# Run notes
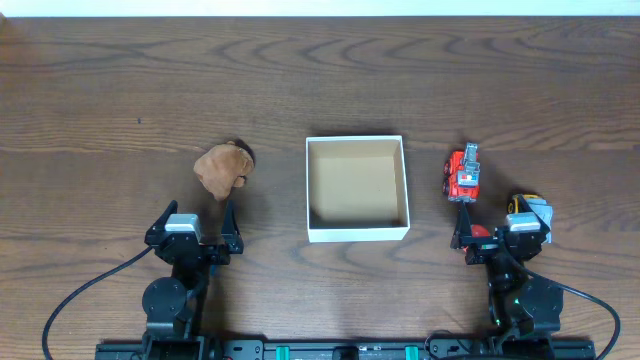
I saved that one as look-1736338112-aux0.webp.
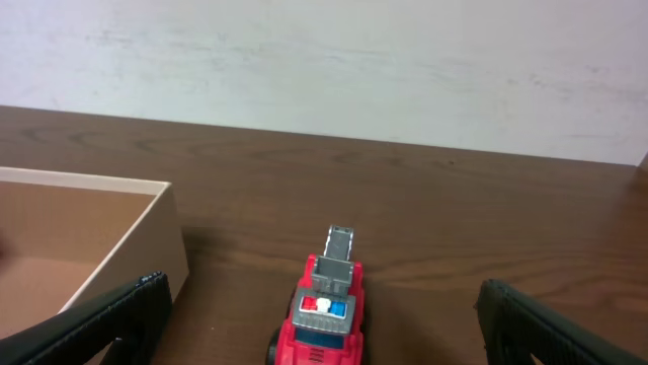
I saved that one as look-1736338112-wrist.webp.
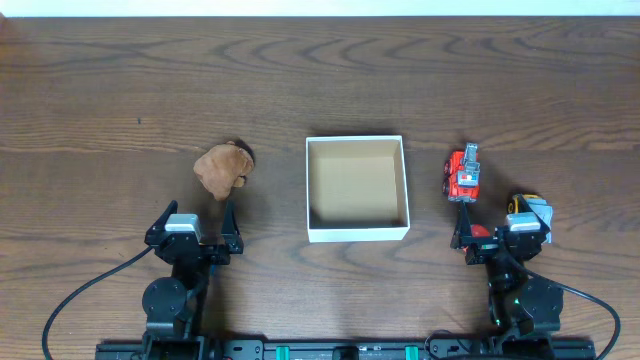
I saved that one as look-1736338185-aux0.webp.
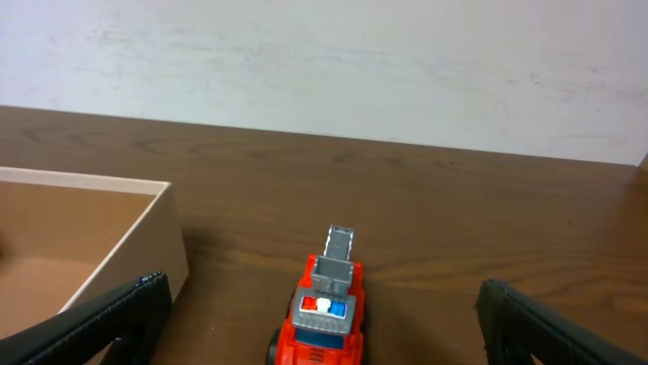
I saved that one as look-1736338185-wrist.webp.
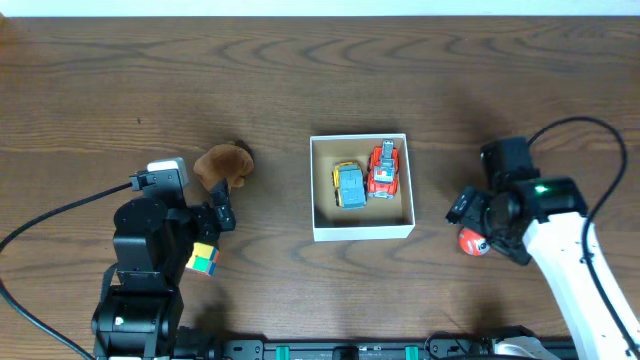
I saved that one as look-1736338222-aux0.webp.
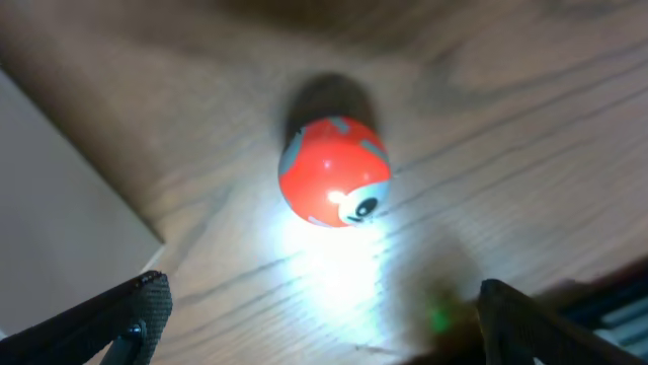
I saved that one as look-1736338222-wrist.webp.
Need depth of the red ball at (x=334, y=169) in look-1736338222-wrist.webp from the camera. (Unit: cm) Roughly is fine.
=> 15
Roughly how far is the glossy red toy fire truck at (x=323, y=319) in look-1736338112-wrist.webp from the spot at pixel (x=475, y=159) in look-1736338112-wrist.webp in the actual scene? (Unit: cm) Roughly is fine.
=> 48
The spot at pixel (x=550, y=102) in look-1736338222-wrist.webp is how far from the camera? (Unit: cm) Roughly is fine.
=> 19
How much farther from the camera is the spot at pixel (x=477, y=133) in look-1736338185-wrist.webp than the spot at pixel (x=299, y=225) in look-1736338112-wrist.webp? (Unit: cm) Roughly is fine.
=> 19
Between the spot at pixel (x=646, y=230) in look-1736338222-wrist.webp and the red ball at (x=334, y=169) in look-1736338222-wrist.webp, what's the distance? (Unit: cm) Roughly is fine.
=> 23
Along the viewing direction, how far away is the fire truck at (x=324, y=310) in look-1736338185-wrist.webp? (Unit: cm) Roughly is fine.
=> 21
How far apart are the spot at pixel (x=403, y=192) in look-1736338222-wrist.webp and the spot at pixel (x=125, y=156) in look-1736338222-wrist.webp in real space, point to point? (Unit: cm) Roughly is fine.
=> 18
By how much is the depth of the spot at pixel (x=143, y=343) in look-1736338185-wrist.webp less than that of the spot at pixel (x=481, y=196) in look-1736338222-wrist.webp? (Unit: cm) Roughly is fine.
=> 13
